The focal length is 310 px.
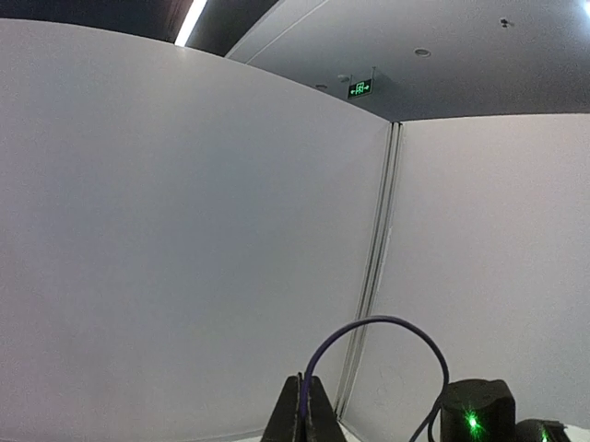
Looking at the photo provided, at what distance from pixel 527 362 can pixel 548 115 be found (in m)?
0.52

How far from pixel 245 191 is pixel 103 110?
346 mm

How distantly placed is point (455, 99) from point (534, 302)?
2.65 meters

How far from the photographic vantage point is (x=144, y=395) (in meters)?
0.59

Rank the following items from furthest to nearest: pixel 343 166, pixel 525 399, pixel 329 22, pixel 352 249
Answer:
pixel 329 22
pixel 352 249
pixel 343 166
pixel 525 399

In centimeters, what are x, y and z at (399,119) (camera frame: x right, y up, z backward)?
(117.0, 127.9, -340.8)

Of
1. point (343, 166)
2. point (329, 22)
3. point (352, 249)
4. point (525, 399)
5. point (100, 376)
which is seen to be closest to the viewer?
point (525, 399)

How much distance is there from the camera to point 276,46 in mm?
2417

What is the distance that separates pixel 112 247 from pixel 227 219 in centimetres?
24.9

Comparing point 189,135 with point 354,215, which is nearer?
point 189,135

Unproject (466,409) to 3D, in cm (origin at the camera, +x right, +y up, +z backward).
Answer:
(14.1, -15.6, -20.9)

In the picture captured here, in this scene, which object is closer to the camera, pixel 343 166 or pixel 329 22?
pixel 343 166

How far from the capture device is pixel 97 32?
440mm

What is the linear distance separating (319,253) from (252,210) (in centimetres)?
21.8

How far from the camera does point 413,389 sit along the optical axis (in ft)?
2.34

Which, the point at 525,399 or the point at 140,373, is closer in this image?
the point at 525,399

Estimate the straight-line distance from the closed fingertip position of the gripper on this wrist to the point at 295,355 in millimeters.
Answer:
764

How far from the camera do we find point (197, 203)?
61.5cm

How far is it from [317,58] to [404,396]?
2660 mm

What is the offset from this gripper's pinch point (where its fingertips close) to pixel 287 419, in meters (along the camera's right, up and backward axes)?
(-0.004, 0.006, 0.026)

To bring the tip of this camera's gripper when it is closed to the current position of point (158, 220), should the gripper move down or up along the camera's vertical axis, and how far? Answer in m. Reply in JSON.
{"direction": "up", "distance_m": 0.067}

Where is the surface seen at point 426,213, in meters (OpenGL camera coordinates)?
(0.327, 0.037, -0.765)

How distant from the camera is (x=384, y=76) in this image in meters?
2.56

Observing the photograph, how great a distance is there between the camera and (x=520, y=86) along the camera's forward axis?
1901mm

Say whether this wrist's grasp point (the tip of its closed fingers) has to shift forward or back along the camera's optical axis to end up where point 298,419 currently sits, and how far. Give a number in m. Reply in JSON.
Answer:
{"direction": "back", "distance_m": 0.025}

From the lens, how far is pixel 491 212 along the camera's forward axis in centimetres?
60.9

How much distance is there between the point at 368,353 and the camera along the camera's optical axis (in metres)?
0.87
